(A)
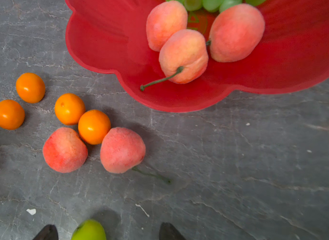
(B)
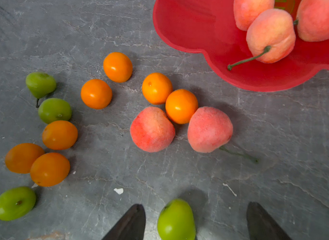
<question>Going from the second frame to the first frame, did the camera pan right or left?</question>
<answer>right</answer>
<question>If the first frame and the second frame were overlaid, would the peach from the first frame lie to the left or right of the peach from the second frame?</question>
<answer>left</answer>
